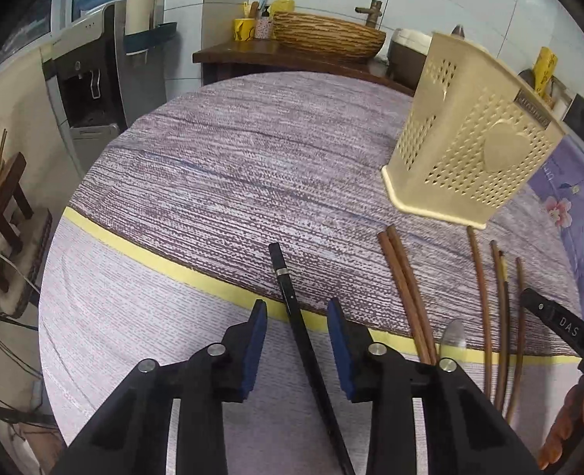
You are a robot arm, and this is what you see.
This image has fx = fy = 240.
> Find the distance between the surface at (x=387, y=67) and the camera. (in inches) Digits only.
26.2
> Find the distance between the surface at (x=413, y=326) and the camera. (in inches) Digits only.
5.2
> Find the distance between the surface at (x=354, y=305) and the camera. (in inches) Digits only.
5.6
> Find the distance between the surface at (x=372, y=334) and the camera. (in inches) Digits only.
5.1
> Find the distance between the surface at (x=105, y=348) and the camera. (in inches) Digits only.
3.9
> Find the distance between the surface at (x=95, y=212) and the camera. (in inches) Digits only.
6.0
